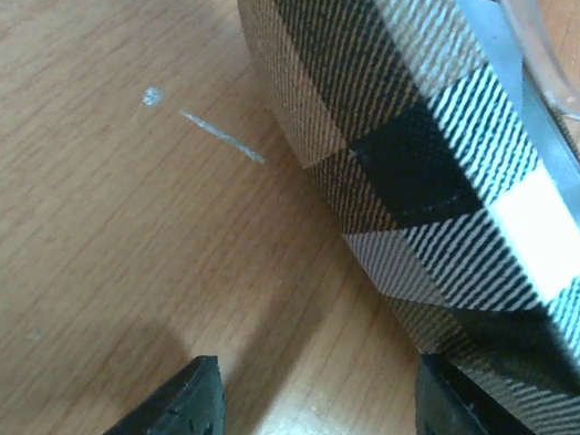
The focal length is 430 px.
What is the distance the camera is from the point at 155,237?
9.9 cm

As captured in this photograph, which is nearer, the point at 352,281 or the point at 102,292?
the point at 102,292

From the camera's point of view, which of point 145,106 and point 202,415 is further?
point 145,106

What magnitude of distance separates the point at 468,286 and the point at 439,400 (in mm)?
23

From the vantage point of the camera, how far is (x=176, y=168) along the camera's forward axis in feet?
0.343

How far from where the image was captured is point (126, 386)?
0.300ft

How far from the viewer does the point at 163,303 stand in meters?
0.098

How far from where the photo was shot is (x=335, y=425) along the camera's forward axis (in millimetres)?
113

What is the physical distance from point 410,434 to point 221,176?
0.091 metres

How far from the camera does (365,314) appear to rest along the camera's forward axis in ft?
0.404

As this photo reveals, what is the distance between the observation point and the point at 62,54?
97mm

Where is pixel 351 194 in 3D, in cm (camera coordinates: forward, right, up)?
(8.3, 1.2, 0.4)

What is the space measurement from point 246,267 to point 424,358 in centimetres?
4.7

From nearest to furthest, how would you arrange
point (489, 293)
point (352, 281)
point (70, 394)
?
point (489, 293), point (70, 394), point (352, 281)

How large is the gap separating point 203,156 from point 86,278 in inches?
1.51

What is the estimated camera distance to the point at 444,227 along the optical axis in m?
0.066

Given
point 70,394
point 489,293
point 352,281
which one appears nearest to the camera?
point 489,293

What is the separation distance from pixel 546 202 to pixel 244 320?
7.2 cm

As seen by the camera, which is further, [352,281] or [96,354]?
[352,281]

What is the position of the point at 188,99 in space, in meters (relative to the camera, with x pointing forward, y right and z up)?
(0.109, -0.025, 0.029)

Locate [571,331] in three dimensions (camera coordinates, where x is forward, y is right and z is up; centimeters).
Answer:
(6.1, 4.1, -1.7)

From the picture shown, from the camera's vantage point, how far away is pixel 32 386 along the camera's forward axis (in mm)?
84

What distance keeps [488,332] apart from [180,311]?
2.55 inches
